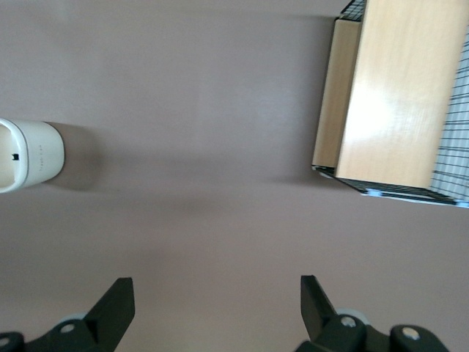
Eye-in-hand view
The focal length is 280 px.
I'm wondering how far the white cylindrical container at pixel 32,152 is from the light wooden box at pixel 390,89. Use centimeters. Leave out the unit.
60

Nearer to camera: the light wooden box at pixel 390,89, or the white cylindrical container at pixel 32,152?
light wooden box

